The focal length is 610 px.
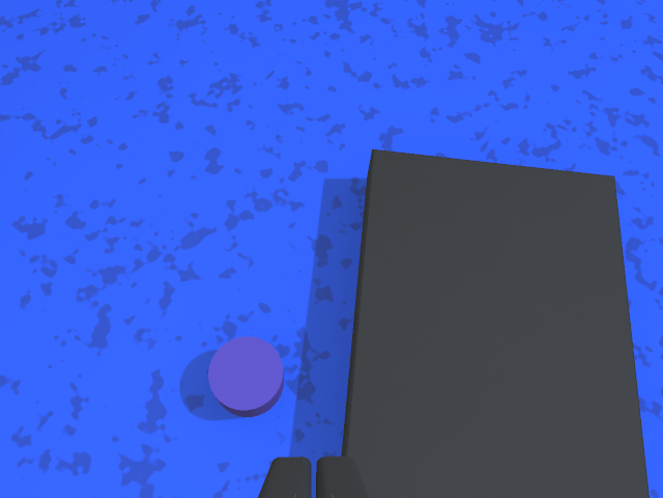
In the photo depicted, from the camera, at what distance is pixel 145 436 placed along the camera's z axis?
20.8cm

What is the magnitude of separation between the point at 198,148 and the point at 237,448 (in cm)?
12.4

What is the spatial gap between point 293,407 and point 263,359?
2.2 centimetres

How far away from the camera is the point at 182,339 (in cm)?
22.2

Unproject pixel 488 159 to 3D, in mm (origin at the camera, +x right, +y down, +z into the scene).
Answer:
(68, -39, 261)

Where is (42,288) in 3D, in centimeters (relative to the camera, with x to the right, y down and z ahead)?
(-10.9, 1.5, 22.8)

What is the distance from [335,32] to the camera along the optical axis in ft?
0.94

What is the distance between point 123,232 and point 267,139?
71mm

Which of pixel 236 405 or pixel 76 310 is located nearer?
pixel 236 405

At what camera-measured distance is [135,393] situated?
8.41 inches

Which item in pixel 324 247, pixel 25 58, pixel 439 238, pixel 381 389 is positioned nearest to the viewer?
pixel 381 389

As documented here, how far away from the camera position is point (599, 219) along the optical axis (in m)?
0.23

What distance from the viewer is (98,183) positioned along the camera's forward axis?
0.25 meters

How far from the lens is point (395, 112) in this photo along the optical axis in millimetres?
269

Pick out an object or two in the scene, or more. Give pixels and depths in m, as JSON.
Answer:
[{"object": "cap", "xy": [247, 376], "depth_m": 0.204}, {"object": "box", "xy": [492, 335], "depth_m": 0.205}]

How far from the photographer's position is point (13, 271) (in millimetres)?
231

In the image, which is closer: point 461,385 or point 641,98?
point 461,385
